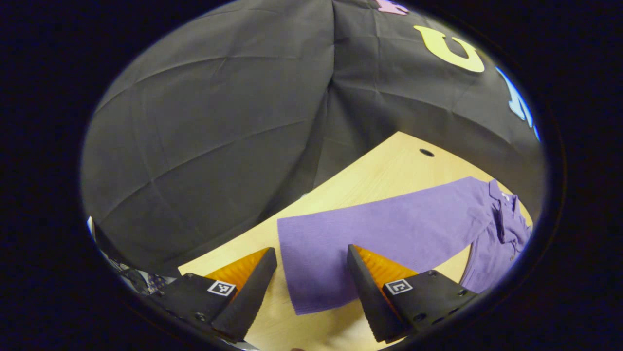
Of the surface at column 367, row 104 and the surface at column 248, row 250, the one farther from the camera is the surface at column 367, row 104.
The z-distance from the camera to the surface at column 348, row 67 is 64.1 cm.
Measured from the camera, the farther of the surface at column 275, row 134 and the surface at column 408, row 186 is the surface at column 275, row 134.
When the surface at column 385, row 178 and the surface at column 309, row 166 are compared by distance to the camera, the closer is the surface at column 385, row 178.
A string stretched from the surface at column 408, row 186 to the surface at column 367, row 104 would measure 65.0 cm.
